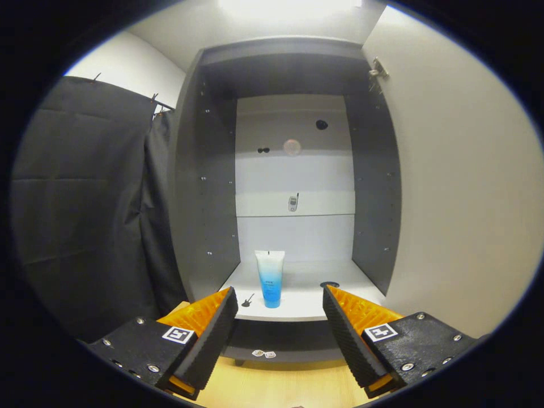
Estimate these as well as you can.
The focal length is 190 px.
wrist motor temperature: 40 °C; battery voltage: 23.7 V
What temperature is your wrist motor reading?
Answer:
My wrist motor is reading 40 °C.
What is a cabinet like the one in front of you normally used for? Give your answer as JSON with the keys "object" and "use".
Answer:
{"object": "cabinet", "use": "storing things"}
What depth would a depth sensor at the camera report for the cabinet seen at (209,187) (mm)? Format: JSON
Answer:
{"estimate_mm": 357}
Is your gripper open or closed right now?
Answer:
My gripper is open.
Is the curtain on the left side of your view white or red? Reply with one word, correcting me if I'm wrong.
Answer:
Black
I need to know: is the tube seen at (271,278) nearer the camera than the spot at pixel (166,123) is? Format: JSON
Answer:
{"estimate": true}
